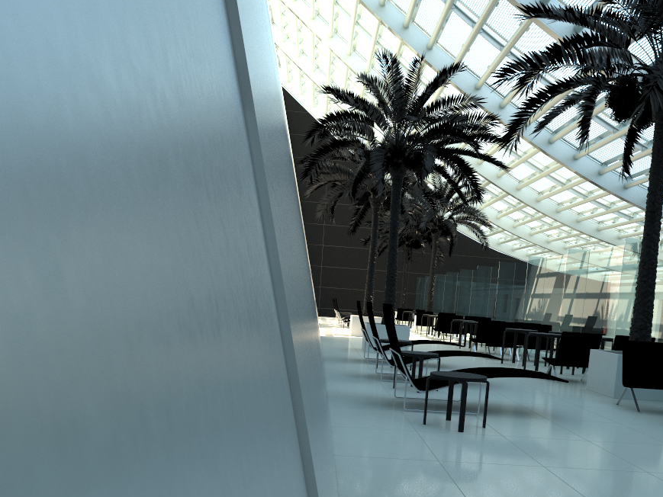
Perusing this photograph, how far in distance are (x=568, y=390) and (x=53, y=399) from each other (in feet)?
35.0

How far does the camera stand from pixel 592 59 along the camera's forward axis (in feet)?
33.7

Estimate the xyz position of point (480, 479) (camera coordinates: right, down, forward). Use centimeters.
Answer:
(103, 157, 436)

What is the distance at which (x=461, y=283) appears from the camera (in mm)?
26512

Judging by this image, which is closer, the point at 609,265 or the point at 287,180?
the point at 287,180

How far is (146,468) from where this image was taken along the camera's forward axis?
0.25 m

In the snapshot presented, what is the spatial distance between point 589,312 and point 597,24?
6.93 meters

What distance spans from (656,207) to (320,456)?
9723 millimetres

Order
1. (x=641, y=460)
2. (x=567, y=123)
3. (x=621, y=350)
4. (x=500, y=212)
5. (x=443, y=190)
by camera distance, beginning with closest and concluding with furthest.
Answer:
(x=641, y=460) < (x=621, y=350) < (x=567, y=123) < (x=443, y=190) < (x=500, y=212)

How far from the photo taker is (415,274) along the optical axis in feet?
133

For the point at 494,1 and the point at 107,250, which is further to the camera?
the point at 494,1

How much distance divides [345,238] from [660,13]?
104 feet

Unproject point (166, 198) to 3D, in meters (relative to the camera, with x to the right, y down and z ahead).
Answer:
(-0.09, -0.03, 0.40)

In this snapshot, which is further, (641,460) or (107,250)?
(641,460)

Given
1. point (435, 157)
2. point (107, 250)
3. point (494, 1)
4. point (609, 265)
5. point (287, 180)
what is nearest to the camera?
point (107, 250)

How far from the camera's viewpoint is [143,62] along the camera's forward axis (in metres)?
0.41

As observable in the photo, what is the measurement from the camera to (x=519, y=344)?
55.8ft

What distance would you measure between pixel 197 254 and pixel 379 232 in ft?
125

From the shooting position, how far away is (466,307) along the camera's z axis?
86.8 feet

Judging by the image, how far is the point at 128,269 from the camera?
0.29 m

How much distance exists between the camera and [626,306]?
12300 mm

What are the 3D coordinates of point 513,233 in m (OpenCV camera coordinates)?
(9.19, -0.73, 34.05)

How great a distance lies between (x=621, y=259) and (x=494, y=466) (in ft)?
33.1
